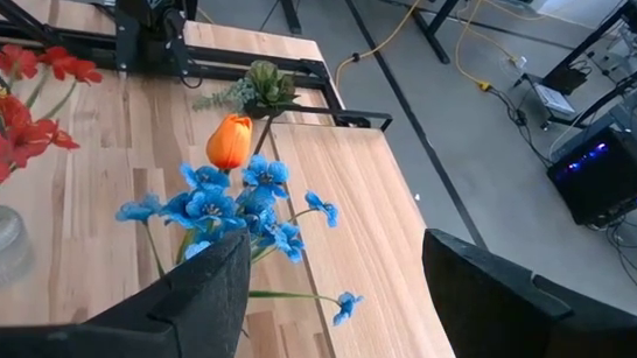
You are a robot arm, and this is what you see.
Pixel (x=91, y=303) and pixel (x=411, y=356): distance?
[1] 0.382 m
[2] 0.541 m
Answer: [1] 0.382 m
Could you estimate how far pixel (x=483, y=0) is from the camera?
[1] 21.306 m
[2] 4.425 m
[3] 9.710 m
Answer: [2] 4.425 m
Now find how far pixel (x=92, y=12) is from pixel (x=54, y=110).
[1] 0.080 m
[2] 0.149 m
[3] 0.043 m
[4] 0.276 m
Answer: [4] 0.276 m
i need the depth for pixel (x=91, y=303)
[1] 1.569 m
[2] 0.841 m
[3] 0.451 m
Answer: [3] 0.451 m
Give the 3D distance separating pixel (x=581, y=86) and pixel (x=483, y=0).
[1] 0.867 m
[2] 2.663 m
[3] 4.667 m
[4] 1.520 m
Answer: [4] 1.520 m
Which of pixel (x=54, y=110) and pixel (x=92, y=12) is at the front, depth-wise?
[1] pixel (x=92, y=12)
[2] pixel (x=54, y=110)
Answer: [2] pixel (x=54, y=110)
